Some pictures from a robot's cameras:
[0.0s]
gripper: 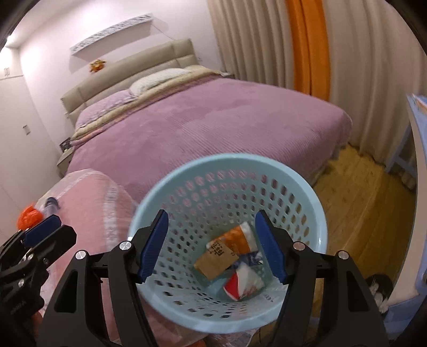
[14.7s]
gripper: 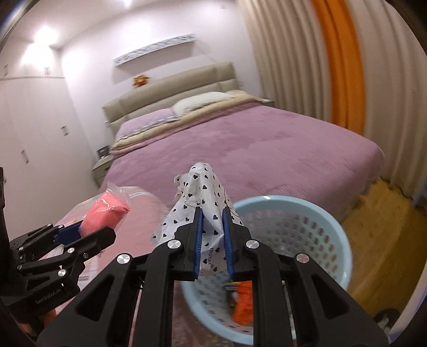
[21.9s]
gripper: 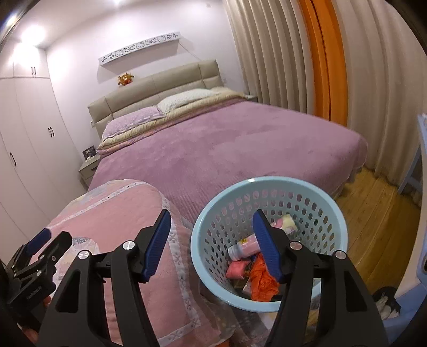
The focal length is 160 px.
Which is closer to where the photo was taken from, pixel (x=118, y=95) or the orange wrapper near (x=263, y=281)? The orange wrapper near (x=263, y=281)
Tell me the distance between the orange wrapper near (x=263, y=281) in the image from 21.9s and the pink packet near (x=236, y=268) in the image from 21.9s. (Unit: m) Roughly 0.092 meters
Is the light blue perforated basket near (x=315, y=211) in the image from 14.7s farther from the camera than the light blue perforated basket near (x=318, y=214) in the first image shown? Yep
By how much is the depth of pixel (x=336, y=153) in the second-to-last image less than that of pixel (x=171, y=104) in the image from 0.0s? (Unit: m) 0.555 meters
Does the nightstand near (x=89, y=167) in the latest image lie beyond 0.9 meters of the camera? Yep
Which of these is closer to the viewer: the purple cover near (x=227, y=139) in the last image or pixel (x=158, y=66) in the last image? The purple cover near (x=227, y=139) in the last image
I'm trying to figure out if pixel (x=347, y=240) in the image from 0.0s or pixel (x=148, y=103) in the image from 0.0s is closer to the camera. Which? Pixel (x=347, y=240) in the image from 0.0s
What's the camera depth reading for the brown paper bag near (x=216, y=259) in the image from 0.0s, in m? Roughly 0.328 meters
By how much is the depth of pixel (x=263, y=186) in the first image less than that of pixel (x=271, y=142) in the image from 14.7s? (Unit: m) 0.603 meters
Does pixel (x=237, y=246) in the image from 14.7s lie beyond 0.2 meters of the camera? Nope
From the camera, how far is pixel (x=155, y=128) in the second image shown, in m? Roughly 1.513 meters
